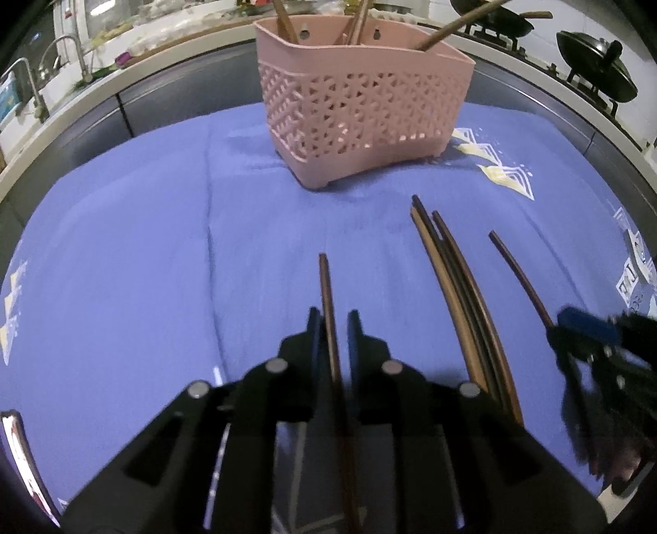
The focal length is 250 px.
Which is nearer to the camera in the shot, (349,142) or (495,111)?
(349,142)

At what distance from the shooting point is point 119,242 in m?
0.148

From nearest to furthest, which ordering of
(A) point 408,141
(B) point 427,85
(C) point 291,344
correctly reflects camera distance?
(C) point 291,344 < (B) point 427,85 < (A) point 408,141

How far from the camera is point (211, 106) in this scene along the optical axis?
473mm

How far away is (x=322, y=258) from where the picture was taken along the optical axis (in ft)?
0.482

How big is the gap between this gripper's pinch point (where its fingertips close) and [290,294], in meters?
0.028

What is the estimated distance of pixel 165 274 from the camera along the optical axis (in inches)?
5.35

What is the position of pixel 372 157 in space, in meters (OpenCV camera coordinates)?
(0.030, -0.077, 0.177)

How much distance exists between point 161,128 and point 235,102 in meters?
0.314

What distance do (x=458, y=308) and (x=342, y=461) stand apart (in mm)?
102

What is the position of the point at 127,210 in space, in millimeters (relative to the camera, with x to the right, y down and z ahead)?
(-180, -43, 166)

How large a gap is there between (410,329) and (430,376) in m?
0.028

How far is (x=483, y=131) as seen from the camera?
0.273 meters

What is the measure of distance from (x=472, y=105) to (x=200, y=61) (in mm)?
573

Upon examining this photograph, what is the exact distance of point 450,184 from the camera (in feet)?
0.621

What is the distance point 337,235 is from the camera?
0.157 meters

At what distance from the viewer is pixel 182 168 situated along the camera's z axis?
0.194m

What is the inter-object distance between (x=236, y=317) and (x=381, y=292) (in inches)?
3.15

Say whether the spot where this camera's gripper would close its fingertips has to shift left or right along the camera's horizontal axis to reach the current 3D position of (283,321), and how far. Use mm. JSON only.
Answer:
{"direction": "left", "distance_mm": 25}

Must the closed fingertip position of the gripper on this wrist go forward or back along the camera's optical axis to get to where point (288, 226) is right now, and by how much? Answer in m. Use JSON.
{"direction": "forward", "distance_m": 0.029}

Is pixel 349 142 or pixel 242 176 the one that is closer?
pixel 349 142

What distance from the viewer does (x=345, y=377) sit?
0.367 feet

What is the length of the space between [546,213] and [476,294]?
155 millimetres

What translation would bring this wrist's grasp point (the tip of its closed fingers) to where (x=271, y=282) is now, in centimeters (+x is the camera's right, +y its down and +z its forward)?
(-3.4, -2.2, 0.8)

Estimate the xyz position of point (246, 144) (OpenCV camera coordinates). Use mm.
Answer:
(-81, -109, 212)

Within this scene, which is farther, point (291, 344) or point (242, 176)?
point (242, 176)

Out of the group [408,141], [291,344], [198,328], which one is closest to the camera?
[291,344]
